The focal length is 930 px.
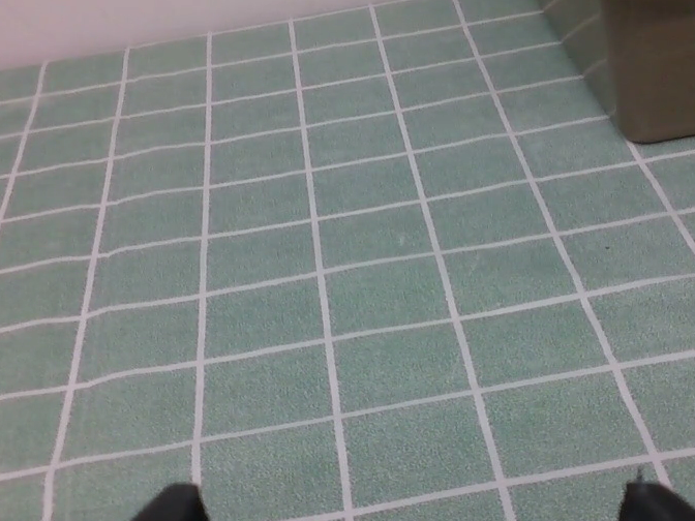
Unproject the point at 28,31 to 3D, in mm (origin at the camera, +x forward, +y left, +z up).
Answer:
(568, 186, 134)

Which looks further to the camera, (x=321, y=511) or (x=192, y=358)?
(x=192, y=358)

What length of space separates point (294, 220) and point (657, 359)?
170mm

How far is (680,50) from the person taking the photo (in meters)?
0.39

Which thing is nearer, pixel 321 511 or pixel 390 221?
pixel 321 511

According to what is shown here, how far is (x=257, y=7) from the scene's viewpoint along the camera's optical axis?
1.890 ft

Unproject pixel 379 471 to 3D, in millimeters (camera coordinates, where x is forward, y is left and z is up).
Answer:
(301, -10, -69)

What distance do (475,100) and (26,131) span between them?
238mm

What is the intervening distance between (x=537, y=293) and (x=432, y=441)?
8.2 cm

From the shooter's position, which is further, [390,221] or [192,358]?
[390,221]

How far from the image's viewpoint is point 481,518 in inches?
11.10

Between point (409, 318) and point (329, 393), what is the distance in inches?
1.82

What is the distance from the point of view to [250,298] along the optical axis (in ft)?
1.25

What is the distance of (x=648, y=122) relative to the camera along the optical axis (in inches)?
16.40

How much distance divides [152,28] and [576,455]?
1.297ft

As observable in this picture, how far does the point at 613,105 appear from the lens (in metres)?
0.42

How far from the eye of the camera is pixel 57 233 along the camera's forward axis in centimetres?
43.4

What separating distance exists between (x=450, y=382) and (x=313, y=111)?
208 millimetres

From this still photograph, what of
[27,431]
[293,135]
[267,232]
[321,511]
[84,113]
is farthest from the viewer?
[84,113]

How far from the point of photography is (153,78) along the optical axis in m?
0.54

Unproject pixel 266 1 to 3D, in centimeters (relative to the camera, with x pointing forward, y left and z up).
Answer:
(57.4, 4.8, 15.5)

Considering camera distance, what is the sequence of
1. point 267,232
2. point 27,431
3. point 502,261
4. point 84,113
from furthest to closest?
point 84,113 → point 267,232 → point 502,261 → point 27,431

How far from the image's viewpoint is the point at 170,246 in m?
0.41
